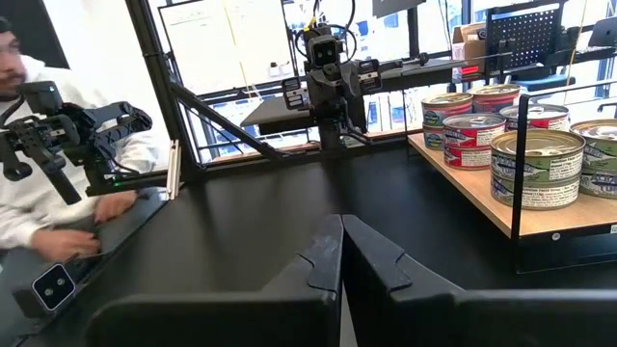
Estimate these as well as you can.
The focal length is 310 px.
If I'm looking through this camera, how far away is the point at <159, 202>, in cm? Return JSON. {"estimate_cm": 65}
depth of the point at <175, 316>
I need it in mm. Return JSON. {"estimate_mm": 34}
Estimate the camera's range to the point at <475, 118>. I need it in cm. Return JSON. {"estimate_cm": 47}
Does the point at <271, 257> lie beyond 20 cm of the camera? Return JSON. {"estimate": true}
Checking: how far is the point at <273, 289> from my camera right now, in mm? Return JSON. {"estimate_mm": 58}
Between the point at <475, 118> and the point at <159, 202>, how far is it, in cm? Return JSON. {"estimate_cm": 61}
